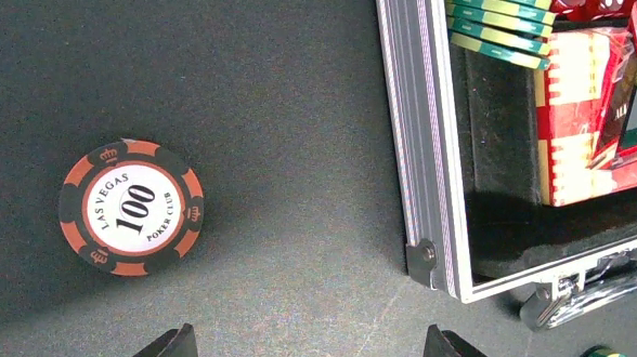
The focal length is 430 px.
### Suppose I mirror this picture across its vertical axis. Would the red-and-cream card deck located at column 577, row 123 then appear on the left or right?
left

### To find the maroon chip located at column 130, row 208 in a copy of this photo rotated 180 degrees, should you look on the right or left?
right

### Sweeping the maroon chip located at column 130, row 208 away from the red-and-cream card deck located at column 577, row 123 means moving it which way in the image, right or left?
left

